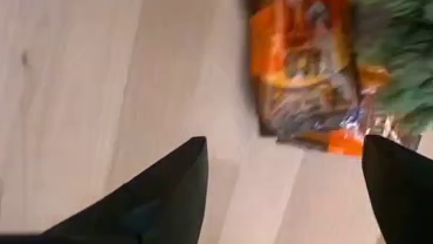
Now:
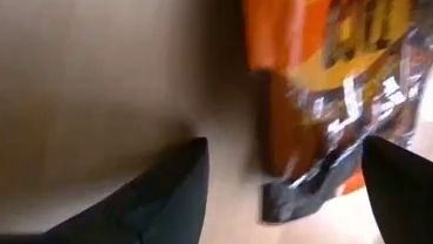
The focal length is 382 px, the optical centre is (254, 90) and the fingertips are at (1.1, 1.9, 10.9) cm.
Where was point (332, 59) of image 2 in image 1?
[294, 74]
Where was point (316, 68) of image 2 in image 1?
[281, 81]
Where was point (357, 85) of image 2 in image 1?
[312, 87]
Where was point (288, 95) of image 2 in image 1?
[269, 88]
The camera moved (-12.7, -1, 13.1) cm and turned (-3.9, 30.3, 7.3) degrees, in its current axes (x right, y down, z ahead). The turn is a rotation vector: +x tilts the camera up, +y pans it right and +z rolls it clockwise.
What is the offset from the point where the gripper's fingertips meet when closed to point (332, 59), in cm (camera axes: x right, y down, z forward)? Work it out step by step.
Match in image 1: (294, 74)
Lens distortion: small
Without the rotation = (294, 74) rotated by (3.9, -30.3, -7.3) degrees = (77, 53)
Parallax in x = 77 - 332 = -255 px
Pixels from centre = 77 - 254 = -177 px
Depth = (focal length * move right - pixels from centre * move ahead) / parallax = (382 * (-12.7) - (-177) * 13.1) / (-255) = (-4851.4 - (-2318.7)) / (-255) = -2532.7 / (-255) = 9.9 cm
Right of the camera = (x - centre x) * depth / focal length = (332 - 254) * 9.9 / 382 = 2.0 cm
Down from the camera = (y - centre y) * depth / focal length = (59 - 90) * 9.9 / 382 = -0.8 cm
Offset = (right, down, depth) - fingertips = (2.0, -0.8, 9.9) - (1.1, 1.9, 10.9) = (0.9, -2.7, -1.0) cm
Would the fingertips close on that exact spot? no
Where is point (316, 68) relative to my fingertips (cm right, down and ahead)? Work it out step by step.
Match in image 1: (281, 81)
Lens distortion: small
Without the rotation = (281, 81) rotated by (3.9, -30.3, -7.3) degrees = (62, 62)
Parallax in x = 62 - 316 = -254 px
Pixels from centre = 62 - 254 = -192 px
Depth = (focal length * move right - pixels from centre * move ahead) / parallax = (382 * (-12.7) - (-192) * 13.1) / (-254) = (-4851.4 - (-2515.2)) / (-254) = -2336.2 / (-254) = 9.2 cm
Right of the camera = (x - centre x) * depth / focal length = (316 - 254) * 9.2 / 382 = 1.5 cm
Down from the camera = (y - centre y) * depth / focal length = (68 - 90) * 9.2 / 382 = -0.5 cm
Offset = (right, down, depth) - fingertips = (1.5, -0.5, 9.2) - (1.1, 1.9, 10.9) = (0.4, -2.4, -1.7) cm
Would the fingertips close on that exact spot? no
